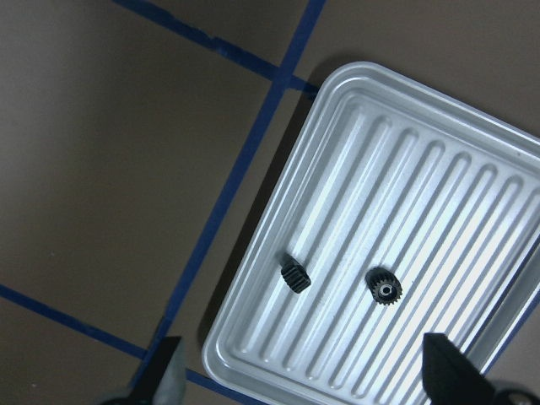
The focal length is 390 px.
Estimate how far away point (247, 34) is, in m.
0.258
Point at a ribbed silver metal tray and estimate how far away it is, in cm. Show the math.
Position in the image: (403, 180)
Edges: (265, 208), (518, 324)
Span in the image = sqrt((518 - 265)^2 + (324 - 208)^2) = 278 px
Actual span ≈ 20.7 cm
Distance from the camera = focal length * actual span / span in the image = 390 * 20.7 / 278 = 29.0 cm
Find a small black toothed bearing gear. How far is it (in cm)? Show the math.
Position in the image: (385, 287)
Edges: (375, 267), (393, 303)
Span in the image = sqrt((393 - 375)^2 + (303 - 267)^2) = 40 px
Actual span ≈ 2.8 cm
Distance from the camera = focal length * actual span / span in the image = 390 * 2.8 / 40 = 27.3 cm
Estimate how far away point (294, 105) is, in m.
0.266
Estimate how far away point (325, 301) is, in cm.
29.8
